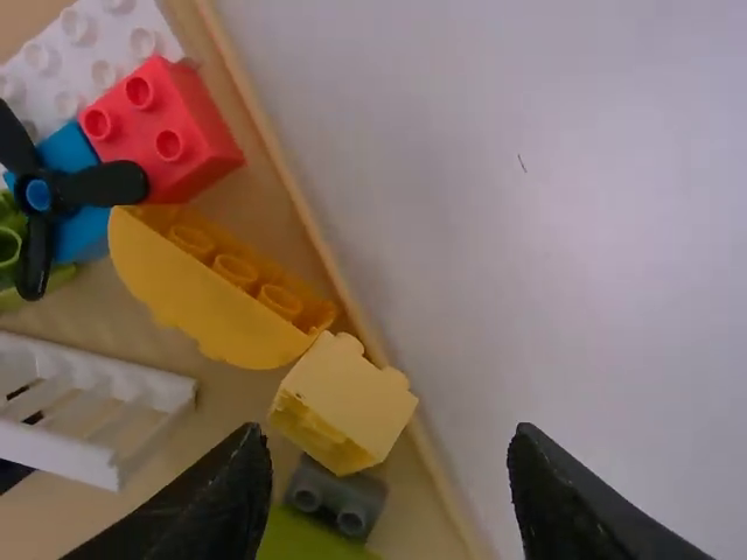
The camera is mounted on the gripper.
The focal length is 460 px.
Operator: If this photo were flipped left to right, would the red block at 165,130 appear to the right or left of the dark grey block at 335,496?
Robot: right
Operator: If the black propeller were nudged slightly leftward in the image, would it get farther sideways from the pale yellow block at 348,403?
Robot: yes
Operator: Nudge the red block at 165,130 a little leftward in the picture: are the pale yellow block at 348,403 and the red block at 165,130 then further apart or closer together?
Robot: further apart
Operator: In a top-to-bottom list of what's in the photo, would the dark grey block at 335,496 be placed after the black propeller?
Robot: yes
Operator: If paper is unrolled rightward across the image from beyond both, which of the black propeller or the dark grey block at 335,496 vanishes under it first?
Robot: the black propeller
